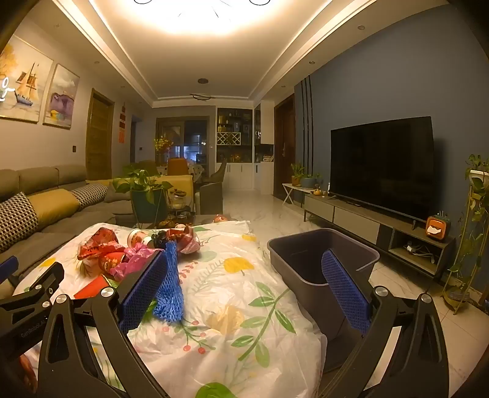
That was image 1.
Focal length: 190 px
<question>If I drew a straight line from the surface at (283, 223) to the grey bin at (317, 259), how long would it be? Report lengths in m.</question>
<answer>1.99</answer>
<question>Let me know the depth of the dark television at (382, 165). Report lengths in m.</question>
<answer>1.41</answer>
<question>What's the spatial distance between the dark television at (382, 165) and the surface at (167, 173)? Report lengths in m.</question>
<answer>3.17</answer>
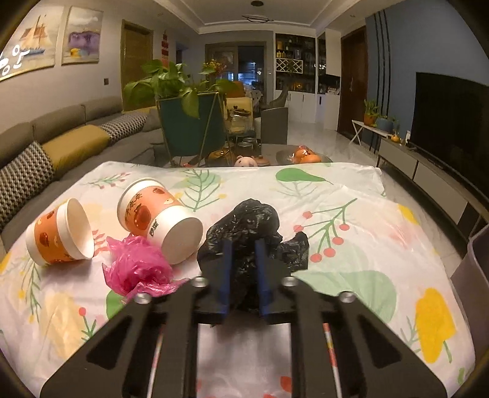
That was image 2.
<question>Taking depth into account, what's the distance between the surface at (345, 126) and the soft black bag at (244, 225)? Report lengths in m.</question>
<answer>4.07</answer>
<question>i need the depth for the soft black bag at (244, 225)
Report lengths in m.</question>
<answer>0.12</answer>
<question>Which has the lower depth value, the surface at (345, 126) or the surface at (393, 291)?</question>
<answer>surface at (393, 291)</answer>
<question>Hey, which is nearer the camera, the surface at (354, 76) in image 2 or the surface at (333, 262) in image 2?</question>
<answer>surface at (333, 262) in image 2</answer>
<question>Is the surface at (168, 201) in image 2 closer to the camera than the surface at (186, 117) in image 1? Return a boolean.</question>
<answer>true</answer>
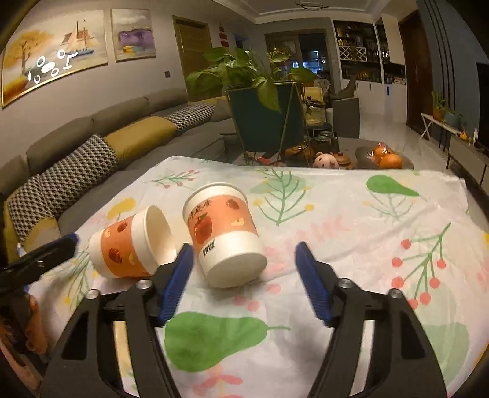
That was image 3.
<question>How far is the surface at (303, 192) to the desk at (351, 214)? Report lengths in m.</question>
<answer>0.08</answer>
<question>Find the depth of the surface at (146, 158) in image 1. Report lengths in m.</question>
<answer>4.72</answer>
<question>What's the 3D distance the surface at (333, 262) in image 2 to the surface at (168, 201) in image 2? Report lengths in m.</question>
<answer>0.16</answer>
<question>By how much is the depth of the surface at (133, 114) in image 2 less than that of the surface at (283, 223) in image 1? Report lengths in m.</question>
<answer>0.83</answer>
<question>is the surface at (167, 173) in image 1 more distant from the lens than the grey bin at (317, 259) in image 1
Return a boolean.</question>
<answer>true</answer>
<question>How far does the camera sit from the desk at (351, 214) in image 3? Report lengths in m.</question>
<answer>0.19</answer>
